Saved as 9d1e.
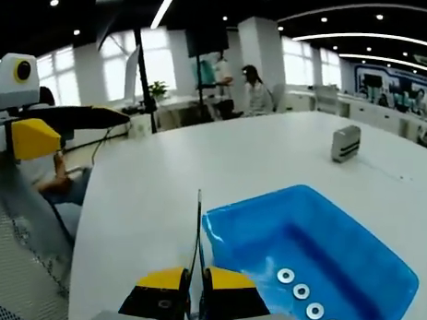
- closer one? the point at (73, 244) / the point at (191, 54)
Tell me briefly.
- Pretty sure it's the point at (73, 244).
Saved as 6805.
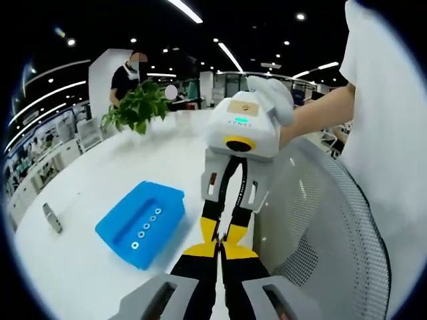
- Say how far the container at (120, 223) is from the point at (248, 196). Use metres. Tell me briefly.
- Just about 0.253 m.
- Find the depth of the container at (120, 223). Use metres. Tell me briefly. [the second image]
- The depth is 0.219 m.
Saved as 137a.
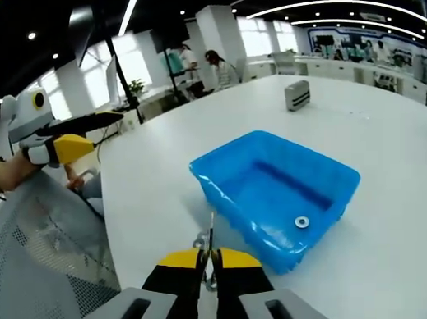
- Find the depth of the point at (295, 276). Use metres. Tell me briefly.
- 0.116 m or so.
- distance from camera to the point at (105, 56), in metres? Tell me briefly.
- Approximately 2.982 m.
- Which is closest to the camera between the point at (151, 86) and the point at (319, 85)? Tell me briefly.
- The point at (319, 85) is nearer the lens.
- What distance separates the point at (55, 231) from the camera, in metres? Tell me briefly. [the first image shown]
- Around 0.177 m.
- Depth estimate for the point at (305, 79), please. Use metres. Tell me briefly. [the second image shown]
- Looks like 3.392 m.
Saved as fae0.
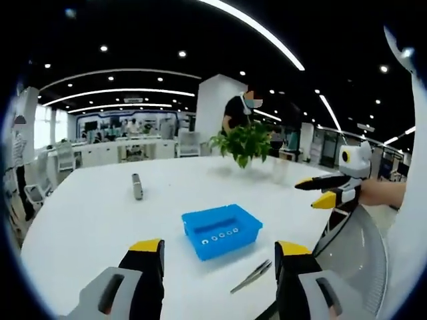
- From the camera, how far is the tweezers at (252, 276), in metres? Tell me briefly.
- Around 0.220 m.
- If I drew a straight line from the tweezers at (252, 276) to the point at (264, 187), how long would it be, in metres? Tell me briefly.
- About 0.516 m.
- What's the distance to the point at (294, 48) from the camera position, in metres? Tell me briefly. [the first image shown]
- The depth is 4.585 m.
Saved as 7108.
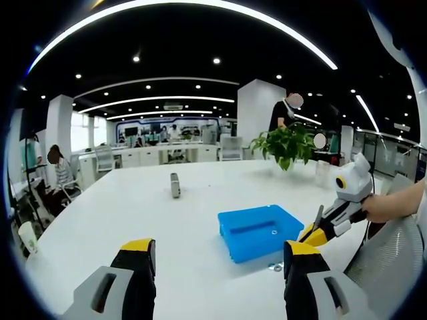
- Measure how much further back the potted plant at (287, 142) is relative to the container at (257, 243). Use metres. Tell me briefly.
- My estimate is 0.433 m.
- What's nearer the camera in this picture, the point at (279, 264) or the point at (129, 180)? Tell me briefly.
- The point at (279, 264), I think.
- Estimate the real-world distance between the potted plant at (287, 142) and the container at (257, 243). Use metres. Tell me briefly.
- The distance is about 0.584 m.
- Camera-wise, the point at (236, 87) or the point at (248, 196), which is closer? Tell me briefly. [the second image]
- Looks like the point at (248, 196).
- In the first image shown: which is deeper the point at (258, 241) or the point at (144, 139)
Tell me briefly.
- Probably the point at (144, 139).
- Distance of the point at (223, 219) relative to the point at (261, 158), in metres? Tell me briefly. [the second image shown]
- 0.164 m or so.
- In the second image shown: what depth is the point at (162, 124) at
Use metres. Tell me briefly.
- 1.029 m.
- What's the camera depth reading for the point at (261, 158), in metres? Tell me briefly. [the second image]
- 0.149 m from the camera.
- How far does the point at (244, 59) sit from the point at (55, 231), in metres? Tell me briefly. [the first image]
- Around 4.510 m, point to point.
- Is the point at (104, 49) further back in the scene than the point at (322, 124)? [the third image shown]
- Yes.
